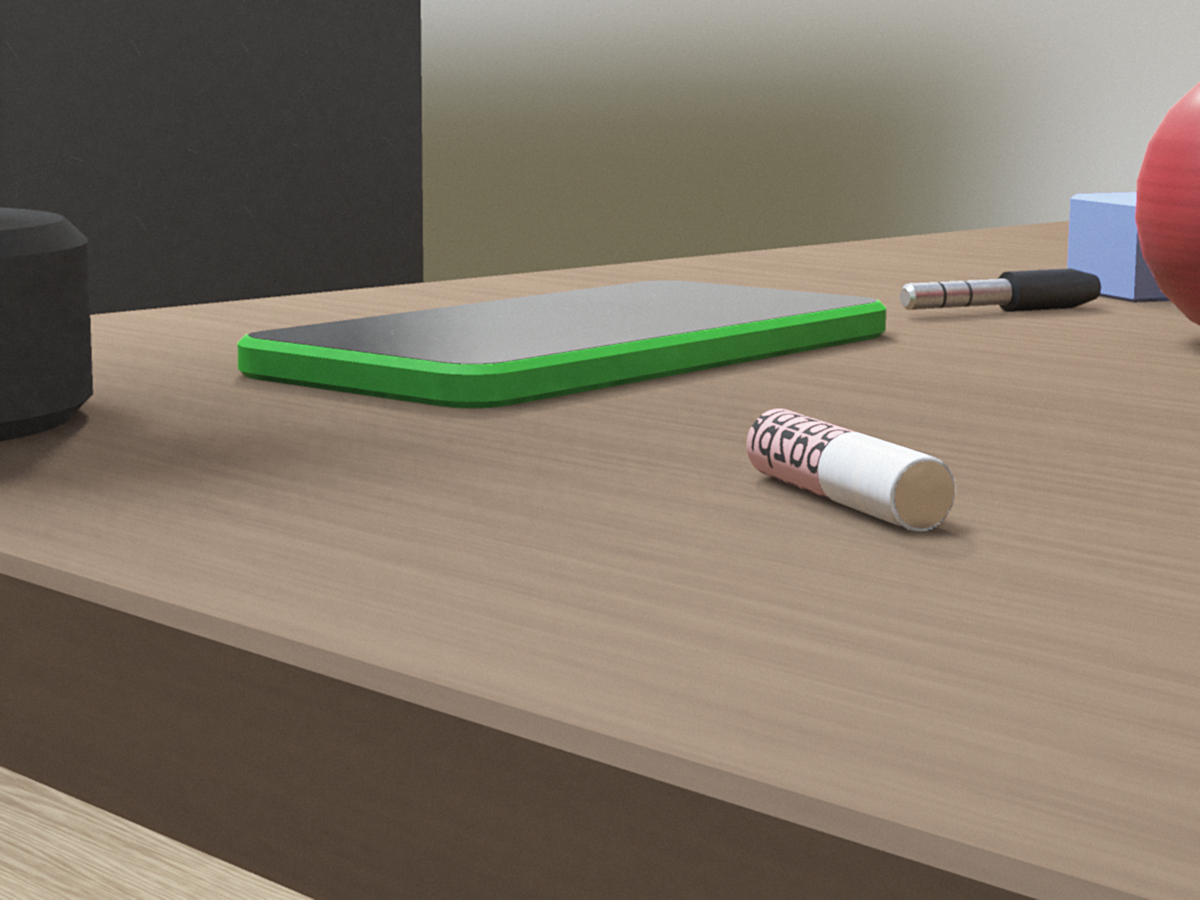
(1) Let me know the depth of the plug located at (1008, 291). Roughly is fine.
Solution: 560mm
(2) Judging from the image, how far is the battery located at (852, 469) from the phone located at (556, 342)? Roughly is fine.
Solution: 132mm
(3) Estimate depth: the phone located at (556, 342). Roughly is fine.
Solution: 444mm
(4) Please tell me the depth of the battery located at (852, 469) as seen from the camera. Roughly is fine.
Solution: 322mm
(5) Depth of the spot at pixel (1162, 276) from the viewer? Roughly is fine.
Solution: 493mm
